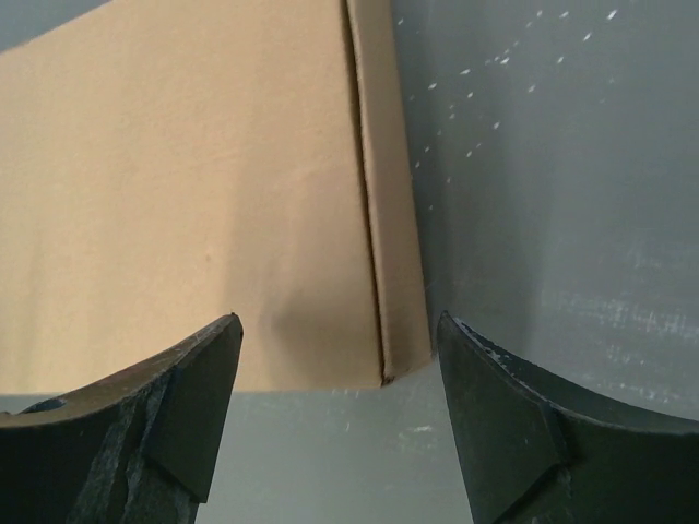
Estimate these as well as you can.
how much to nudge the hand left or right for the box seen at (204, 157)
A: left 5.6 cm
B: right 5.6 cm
A
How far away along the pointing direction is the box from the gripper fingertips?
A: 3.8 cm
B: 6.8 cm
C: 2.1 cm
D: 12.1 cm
B
